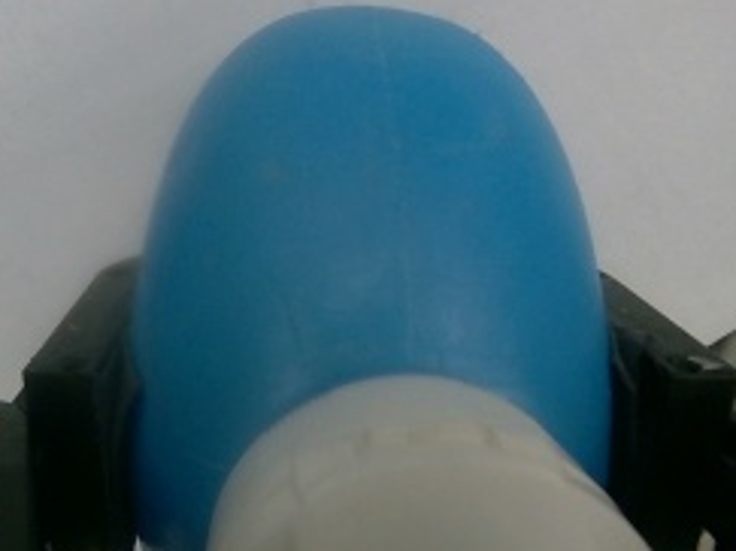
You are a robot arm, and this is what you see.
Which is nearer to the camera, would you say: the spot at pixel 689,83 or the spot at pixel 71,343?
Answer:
spot at pixel 71,343
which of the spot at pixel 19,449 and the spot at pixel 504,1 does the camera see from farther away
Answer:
spot at pixel 504,1
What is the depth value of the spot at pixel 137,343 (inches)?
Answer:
3.1
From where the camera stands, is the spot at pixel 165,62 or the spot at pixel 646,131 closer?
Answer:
spot at pixel 165,62
